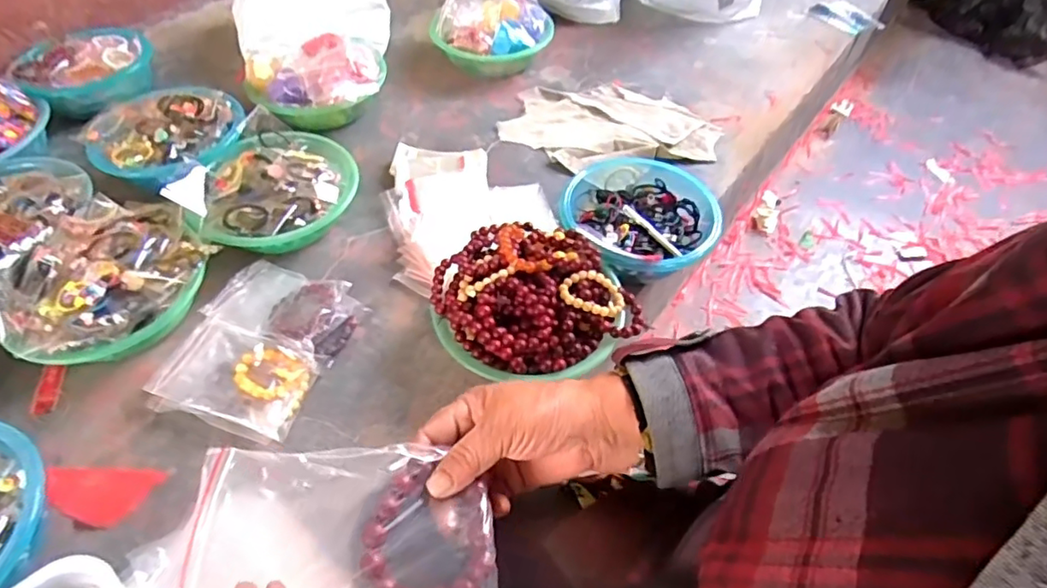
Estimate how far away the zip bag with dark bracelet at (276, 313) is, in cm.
78.8
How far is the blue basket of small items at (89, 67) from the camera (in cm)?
106.6
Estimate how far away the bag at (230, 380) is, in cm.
72.2
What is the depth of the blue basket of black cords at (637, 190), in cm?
87.1
